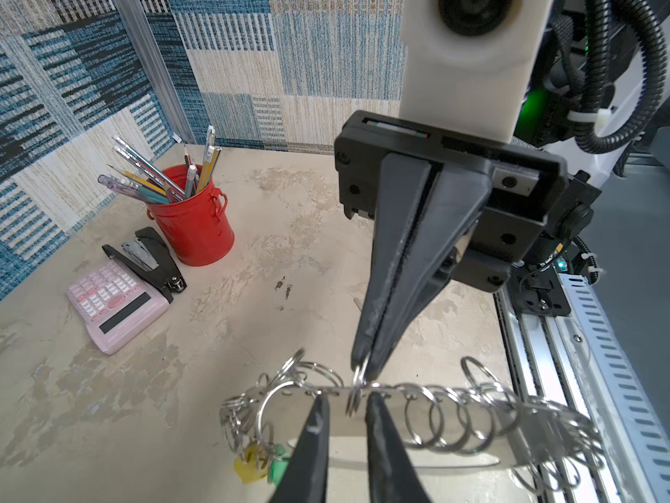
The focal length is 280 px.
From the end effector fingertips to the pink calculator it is 42.1 centimetres.
